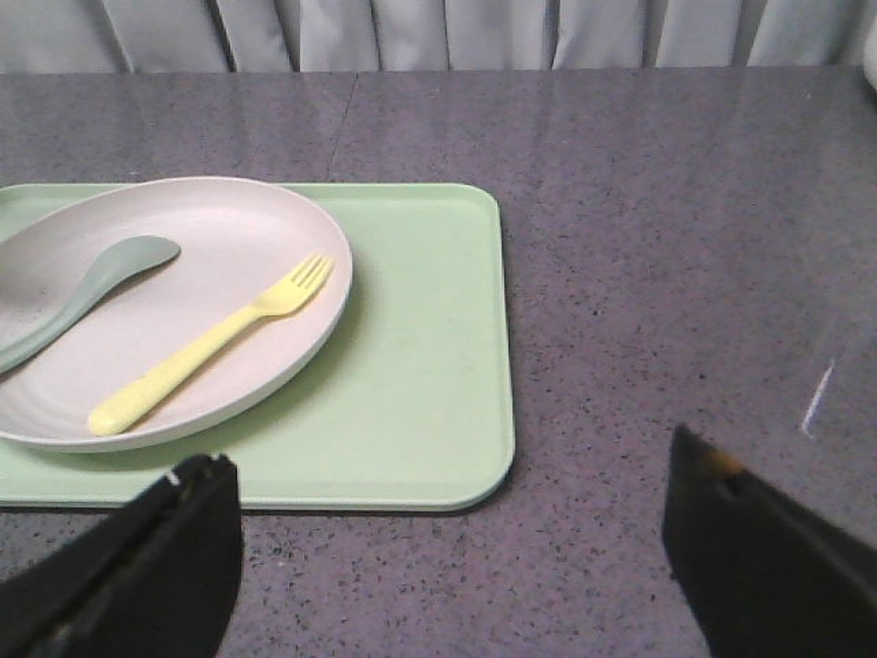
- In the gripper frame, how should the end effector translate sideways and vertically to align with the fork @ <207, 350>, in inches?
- To center the fork @ <207, 350> on the tool axis, the gripper moves 5.1 inches to the left and 3.1 inches down.
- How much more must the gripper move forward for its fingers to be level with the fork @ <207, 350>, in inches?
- Measured along the approach axis, the fingertips are short of the fork @ <207, 350> by 9.6 inches.
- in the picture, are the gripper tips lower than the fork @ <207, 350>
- Yes.
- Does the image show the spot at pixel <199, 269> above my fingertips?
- Yes.
